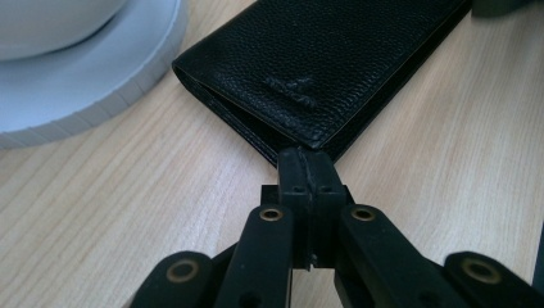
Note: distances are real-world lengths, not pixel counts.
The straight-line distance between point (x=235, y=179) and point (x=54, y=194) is 83 mm.
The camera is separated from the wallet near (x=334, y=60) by 117 mm.
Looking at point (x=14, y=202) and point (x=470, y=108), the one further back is point (x=470, y=108).
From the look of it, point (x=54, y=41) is 114 mm from the camera.
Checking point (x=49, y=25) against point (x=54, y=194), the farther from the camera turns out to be point (x=54, y=194).
